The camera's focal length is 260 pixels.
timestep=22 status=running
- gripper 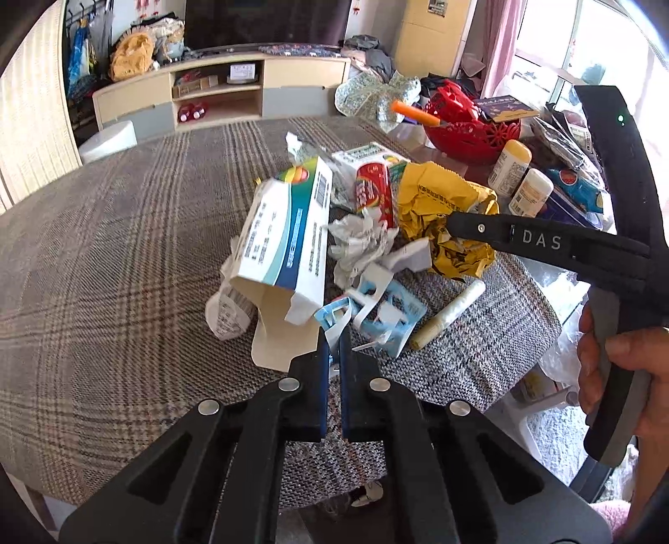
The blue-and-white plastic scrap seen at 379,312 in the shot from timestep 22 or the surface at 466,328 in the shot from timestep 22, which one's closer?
The blue-and-white plastic scrap seen at 379,312 in the shot from timestep 22

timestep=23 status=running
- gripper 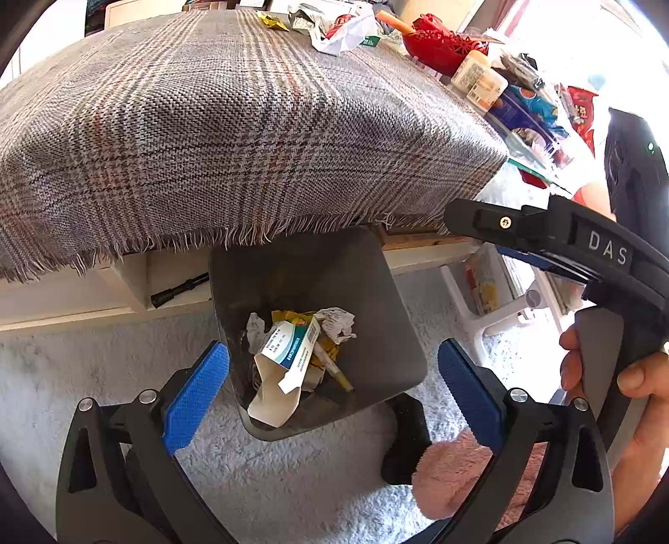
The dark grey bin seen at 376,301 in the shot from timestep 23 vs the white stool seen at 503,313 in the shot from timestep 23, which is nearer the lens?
The dark grey bin

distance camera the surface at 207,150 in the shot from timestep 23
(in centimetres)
13.3cm

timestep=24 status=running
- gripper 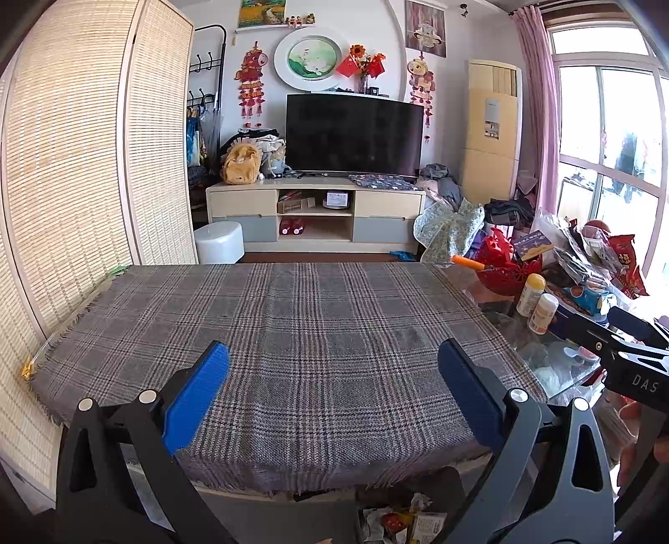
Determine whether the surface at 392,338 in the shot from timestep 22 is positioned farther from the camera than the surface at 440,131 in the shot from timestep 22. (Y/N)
N

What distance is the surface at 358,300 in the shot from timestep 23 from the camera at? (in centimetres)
34.1cm

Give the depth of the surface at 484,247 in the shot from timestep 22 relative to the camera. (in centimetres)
16.6cm

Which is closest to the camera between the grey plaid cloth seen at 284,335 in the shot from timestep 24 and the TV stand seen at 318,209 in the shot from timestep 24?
The grey plaid cloth

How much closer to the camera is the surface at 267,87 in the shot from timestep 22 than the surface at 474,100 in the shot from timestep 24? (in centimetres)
37.9cm

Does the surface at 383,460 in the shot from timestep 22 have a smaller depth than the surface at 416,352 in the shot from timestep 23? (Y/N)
Y

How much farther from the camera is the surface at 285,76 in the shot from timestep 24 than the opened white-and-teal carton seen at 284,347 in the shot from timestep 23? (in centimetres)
136.7cm

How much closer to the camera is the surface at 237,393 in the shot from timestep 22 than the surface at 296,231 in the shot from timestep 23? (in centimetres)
12.4cm

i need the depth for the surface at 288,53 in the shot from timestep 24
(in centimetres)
152.8cm

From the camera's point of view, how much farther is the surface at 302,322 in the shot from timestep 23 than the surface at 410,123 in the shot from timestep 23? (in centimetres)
15.6cm

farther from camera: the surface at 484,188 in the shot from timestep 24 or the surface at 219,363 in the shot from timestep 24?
The surface at 484,188 in the shot from timestep 24

